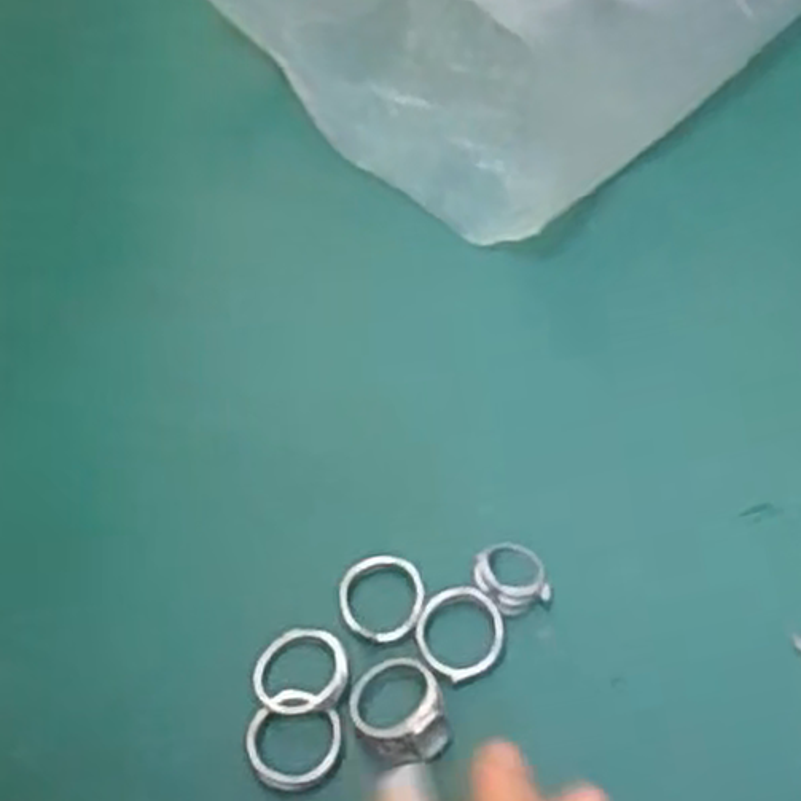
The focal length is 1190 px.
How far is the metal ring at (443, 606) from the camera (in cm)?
29.7
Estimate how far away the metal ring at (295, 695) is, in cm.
29.4
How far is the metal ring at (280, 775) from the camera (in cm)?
28.3
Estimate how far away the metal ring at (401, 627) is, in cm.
30.3
